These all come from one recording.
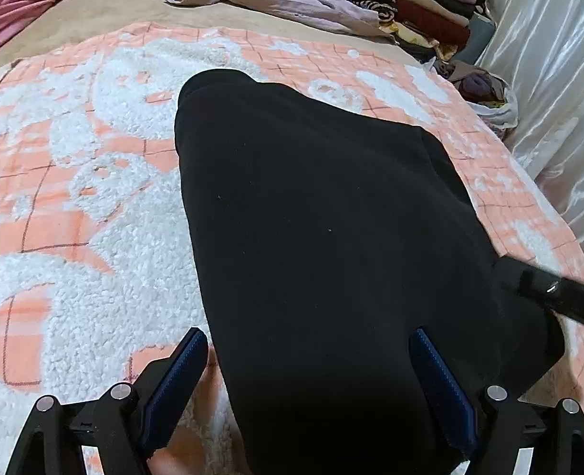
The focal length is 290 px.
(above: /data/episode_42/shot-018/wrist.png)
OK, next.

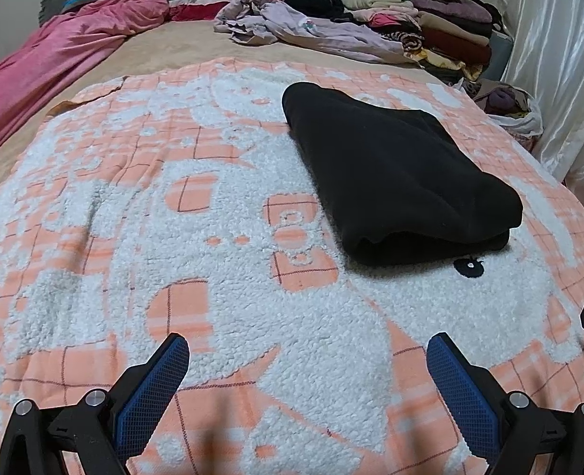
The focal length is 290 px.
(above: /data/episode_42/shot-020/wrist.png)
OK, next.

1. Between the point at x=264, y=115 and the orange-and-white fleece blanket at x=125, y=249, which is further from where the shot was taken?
The point at x=264, y=115 is the more distant one.
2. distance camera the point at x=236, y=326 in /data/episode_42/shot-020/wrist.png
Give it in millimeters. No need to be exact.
It's about 176 millimeters away.
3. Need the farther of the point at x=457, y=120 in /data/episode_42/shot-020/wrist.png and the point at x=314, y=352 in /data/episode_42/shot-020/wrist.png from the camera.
The more distant is the point at x=457, y=120 in /data/episode_42/shot-020/wrist.png.
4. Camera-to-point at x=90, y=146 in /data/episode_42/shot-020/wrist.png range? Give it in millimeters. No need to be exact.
Close to 308 millimeters.
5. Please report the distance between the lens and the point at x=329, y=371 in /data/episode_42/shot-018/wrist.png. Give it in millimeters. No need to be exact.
Its depth is about 97 millimeters.
